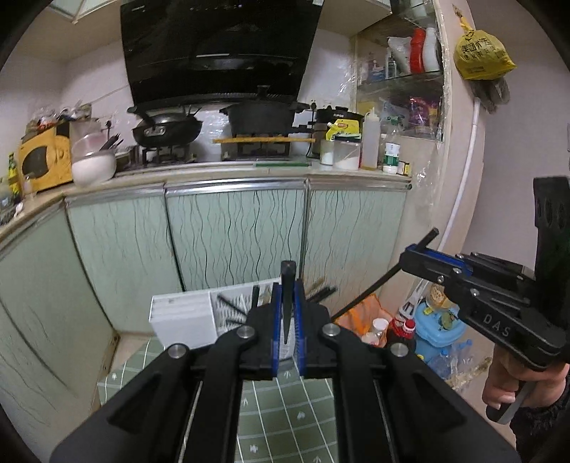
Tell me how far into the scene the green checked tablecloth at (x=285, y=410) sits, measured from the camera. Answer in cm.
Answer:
The range from the camera to the green checked tablecloth at (x=285, y=410) is 31.3 cm.
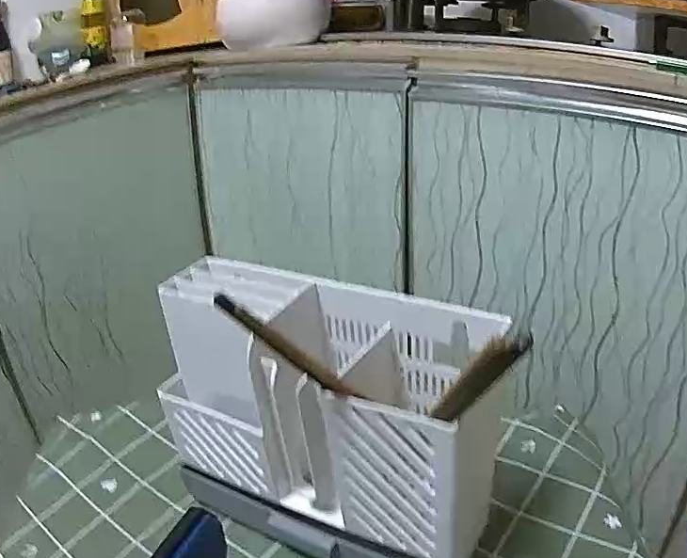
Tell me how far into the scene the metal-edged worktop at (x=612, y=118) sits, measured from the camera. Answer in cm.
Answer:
The range from the camera to the metal-edged worktop at (x=612, y=118) is 55.7 cm.
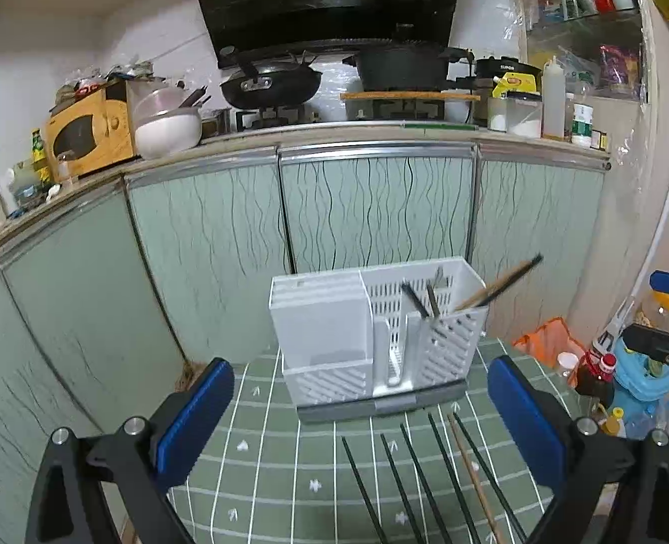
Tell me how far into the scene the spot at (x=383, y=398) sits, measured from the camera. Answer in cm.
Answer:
The range from the camera to the spot at (x=383, y=398) is 36.7 cm.
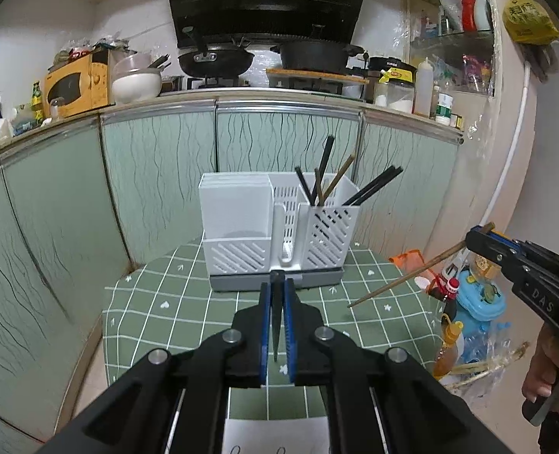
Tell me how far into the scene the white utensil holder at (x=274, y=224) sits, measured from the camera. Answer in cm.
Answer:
The range from the camera to the white utensil holder at (x=274, y=224) is 34.6 cm.
